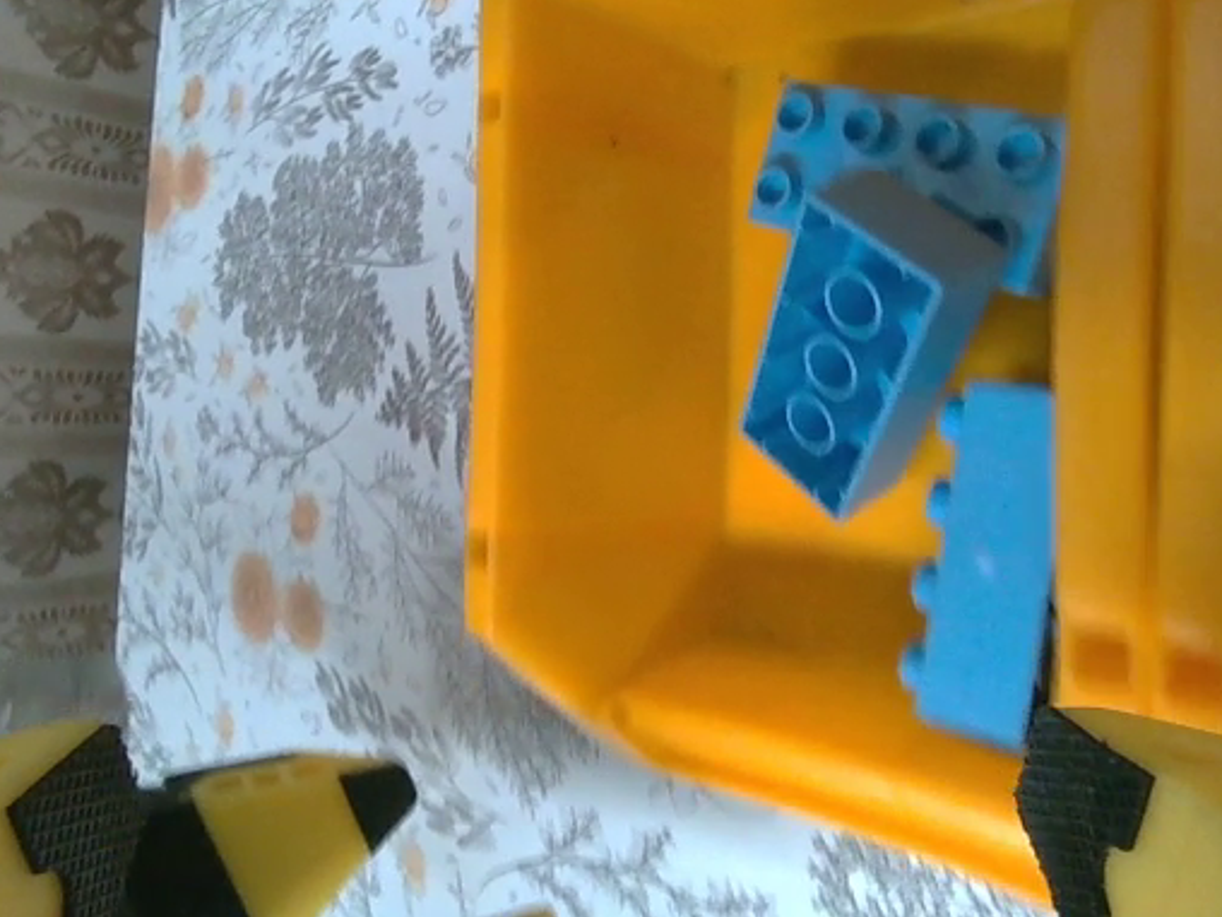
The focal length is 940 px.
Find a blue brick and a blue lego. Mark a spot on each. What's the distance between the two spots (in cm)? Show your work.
Blue brick: pixel (888, 282), depth ~ 16.9 cm
Blue lego: pixel (985, 595), depth ~ 16.2 cm
Offset across the image ~ 5.7 cm
Depth offset = 16.9 - 16.2 = 0.7 cm
Distance = sqrt(offset across the image**2 + depth offset**2) = sqrt(5.7**2 + 0.7**2) = 5.7 cm
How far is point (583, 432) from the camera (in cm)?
20.0
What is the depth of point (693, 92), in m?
0.223
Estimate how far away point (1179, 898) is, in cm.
7.2
